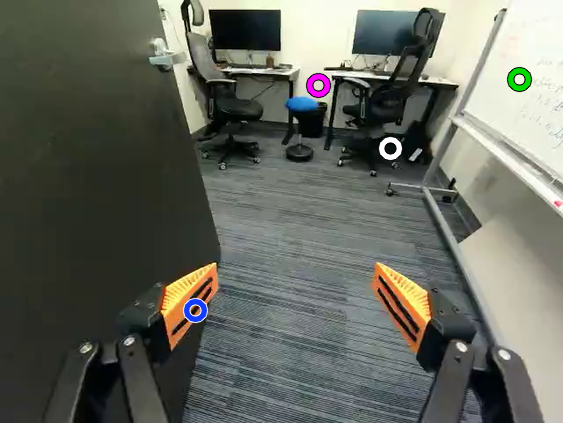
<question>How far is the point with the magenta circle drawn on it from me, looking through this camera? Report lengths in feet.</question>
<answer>8.9 ft</answer>
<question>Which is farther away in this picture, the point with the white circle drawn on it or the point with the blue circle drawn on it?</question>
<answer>the point with the white circle drawn on it</answer>
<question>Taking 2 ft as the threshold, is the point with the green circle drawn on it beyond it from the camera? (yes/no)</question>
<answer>yes</answer>
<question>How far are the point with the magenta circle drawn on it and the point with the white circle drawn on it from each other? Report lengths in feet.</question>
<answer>4.1 ft</answer>
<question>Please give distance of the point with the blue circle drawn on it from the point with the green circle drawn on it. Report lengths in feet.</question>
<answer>5.2 ft</answer>
